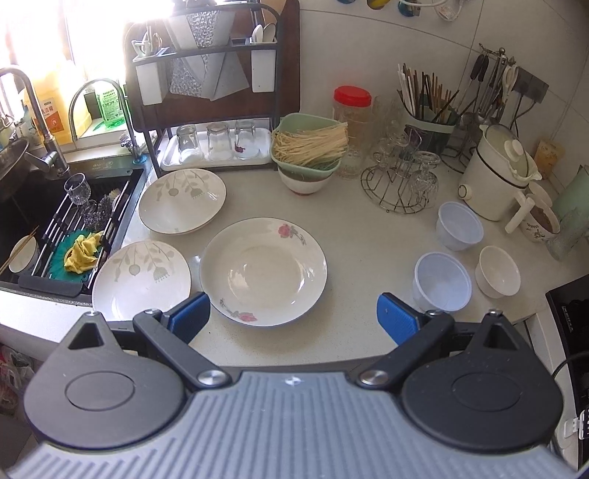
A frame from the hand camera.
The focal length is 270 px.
Prompt: From the viewpoint of this shot, is the white kettle at (x=496, y=172) under 800 millimetres away?
a. No b. Yes
Response: b

Prompt: Please give distance of the leaf-patterned plate at (x=141, y=278) from the red-lidded jar at (x=351, y=107).
a. 304 millimetres b. 580 millimetres
Response: b

Prompt: Is it the surface at (x=497, y=328) or the dish rack at (x=204, y=52) that's closer to the camera?
a. the dish rack at (x=204, y=52) b. the surface at (x=497, y=328)
Response: b

Prompt: Camera distance of the surface at (x=343, y=220)?
a. 563 millimetres b. 827 millimetres c. 1215 millimetres
Response: a

Prompt: whats closer to the camera the white ceramic bowl at (x=497, y=271) or the chopstick holder at (x=429, y=118)
a. the chopstick holder b. the white ceramic bowl
Response: b

Prompt: Depth of the rose-patterned plate at (x=263, y=271) from the viewer?
a. 844 millimetres b. 2739 millimetres c. 1520 millimetres d. 469 millimetres
Response: d

Prompt: What distance separates the leaf-patterned plate at (x=141, y=278) from the camera?
a. 732 millimetres b. 157 millimetres c. 263 millimetres d. 438 millimetres
Response: d

